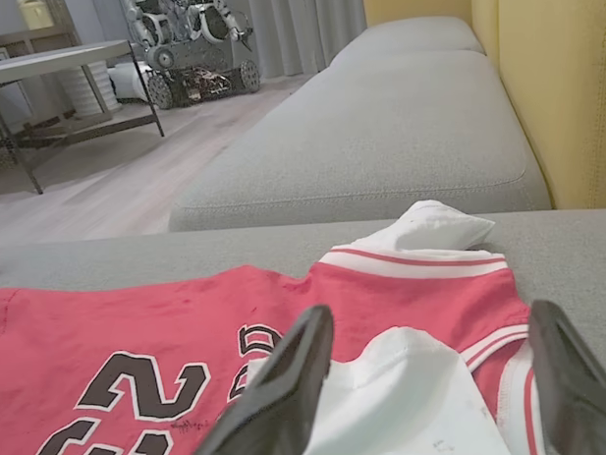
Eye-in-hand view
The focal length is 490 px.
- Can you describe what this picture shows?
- A gripper's two dark fingers are over a red jersey and some white fabric on a grey surface, with a grey and yellow sofa, a table and a wheeled robot behind.
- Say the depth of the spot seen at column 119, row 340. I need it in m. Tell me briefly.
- The depth is 0.36 metres.
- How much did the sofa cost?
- I can't tell its price from the photo.
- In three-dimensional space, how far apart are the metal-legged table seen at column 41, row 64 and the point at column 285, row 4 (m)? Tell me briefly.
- Looks like 2.09 metres.
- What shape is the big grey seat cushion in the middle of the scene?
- It is a long, flat block with rounded edges.
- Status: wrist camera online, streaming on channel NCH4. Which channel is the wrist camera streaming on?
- Channel NCH4.
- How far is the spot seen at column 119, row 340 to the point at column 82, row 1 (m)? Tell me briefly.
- Around 4.17 metres, point to point.
